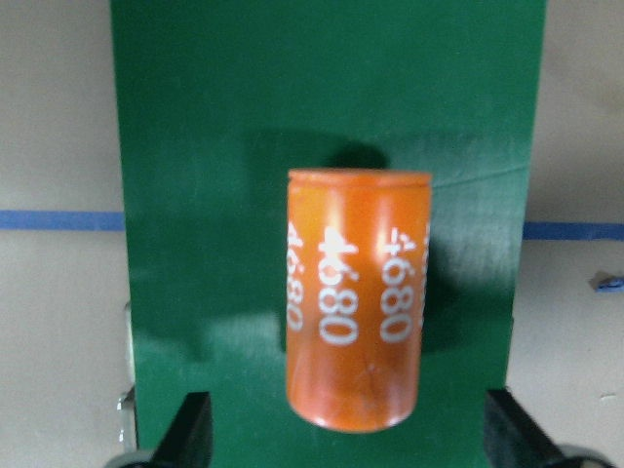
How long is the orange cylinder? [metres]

0.082 meters

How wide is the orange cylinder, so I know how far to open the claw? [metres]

0.044 meters

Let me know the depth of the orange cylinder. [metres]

0.129 meters

